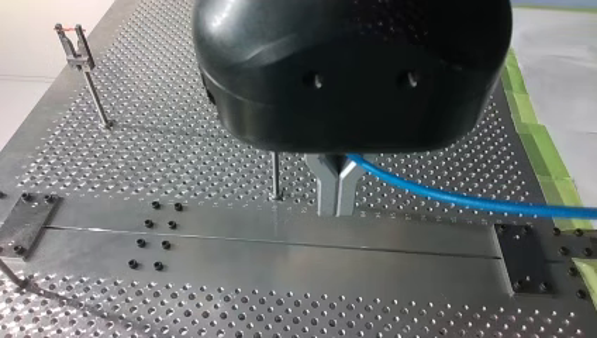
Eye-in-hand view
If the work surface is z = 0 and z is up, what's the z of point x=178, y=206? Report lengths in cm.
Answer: It's 0.0 cm up.
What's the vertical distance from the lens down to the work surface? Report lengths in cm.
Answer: It's 45.3 cm up.
